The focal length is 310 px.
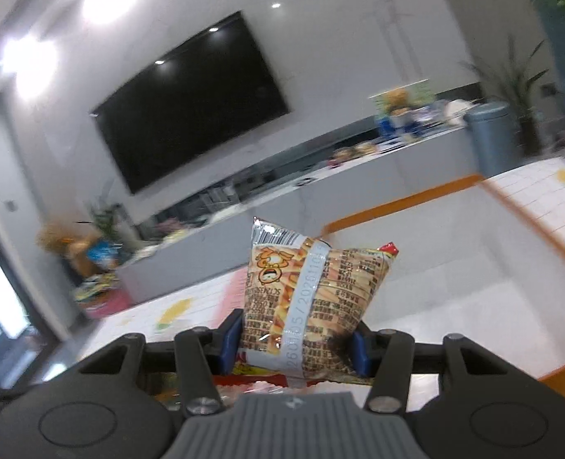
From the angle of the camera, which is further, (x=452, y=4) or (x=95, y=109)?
(x=95, y=109)

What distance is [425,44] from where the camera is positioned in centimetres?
136.7

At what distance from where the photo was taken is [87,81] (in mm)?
1696

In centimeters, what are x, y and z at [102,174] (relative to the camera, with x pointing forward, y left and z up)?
(194.4, 130.2, 40.8)

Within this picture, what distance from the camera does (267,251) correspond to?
0.12 meters

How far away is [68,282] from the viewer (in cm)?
234.0

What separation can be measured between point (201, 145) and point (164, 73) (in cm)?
50.4

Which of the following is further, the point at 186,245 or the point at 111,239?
the point at 111,239

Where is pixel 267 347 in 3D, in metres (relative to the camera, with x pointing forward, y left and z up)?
(0.102, 0.005, -0.041)

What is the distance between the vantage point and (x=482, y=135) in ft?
3.81

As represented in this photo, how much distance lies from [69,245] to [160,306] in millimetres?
2085

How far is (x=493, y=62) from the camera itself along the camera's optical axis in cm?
130.9

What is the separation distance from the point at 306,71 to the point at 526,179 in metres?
1.37

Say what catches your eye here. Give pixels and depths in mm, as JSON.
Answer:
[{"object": "small orange-striped snack bag", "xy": [312, 295], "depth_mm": 106}]

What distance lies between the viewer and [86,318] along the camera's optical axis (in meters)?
2.27

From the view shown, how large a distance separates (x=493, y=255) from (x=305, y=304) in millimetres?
310

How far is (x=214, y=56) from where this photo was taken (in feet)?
4.83

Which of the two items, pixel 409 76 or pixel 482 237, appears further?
pixel 409 76
